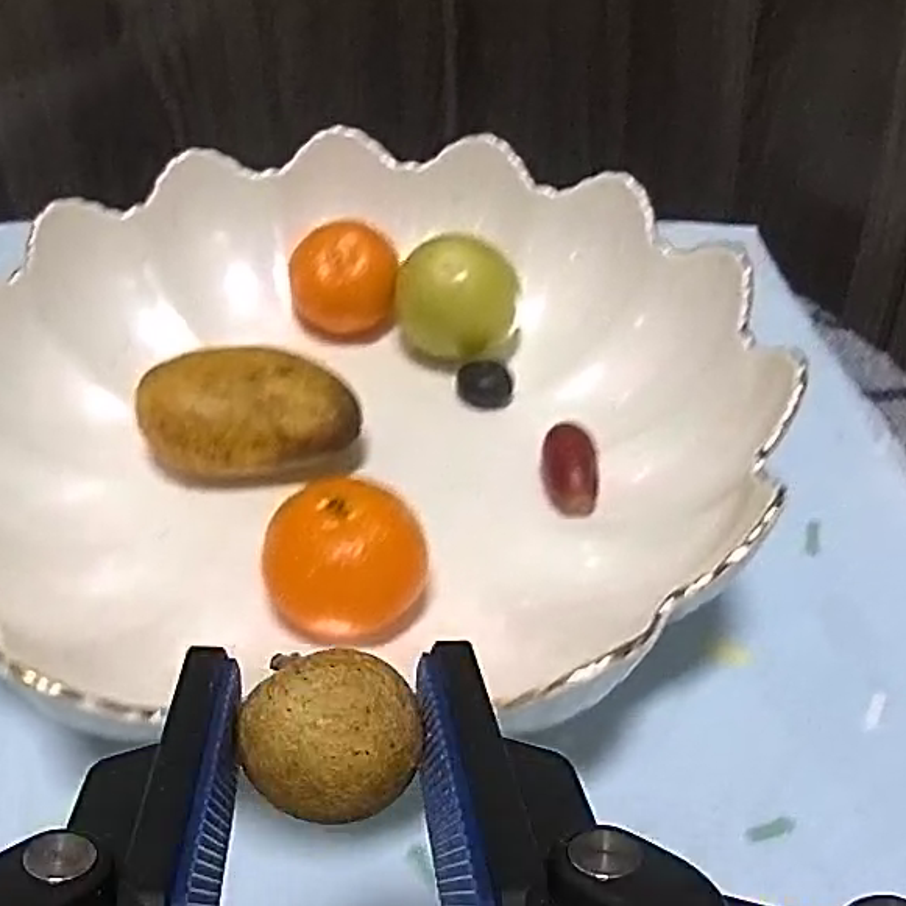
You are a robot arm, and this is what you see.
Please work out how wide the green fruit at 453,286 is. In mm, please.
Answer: 45 millimeters
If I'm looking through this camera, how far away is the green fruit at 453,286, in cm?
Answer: 34.8 centimeters
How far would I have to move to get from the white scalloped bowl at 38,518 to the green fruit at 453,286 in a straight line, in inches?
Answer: 6.6 inches
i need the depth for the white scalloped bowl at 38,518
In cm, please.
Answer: 31.0 centimeters
